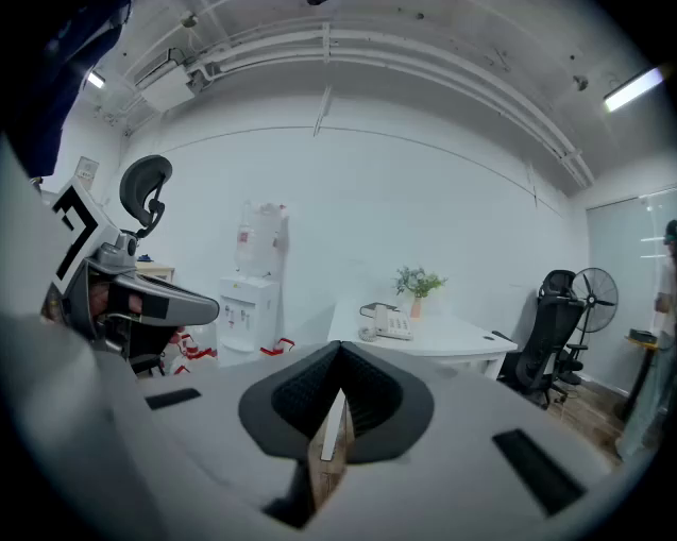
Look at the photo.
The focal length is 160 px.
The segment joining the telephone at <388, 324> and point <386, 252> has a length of 61.2 cm.
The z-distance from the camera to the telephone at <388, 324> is 60.6 cm.
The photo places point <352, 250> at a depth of 110.2 cm.
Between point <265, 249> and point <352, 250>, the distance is 57.2 cm.
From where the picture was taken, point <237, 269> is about 89.8 cm away.
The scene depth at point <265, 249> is 93.0 cm.
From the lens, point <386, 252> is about 109.4 cm away.
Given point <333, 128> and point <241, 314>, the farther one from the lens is point <333, 128>.
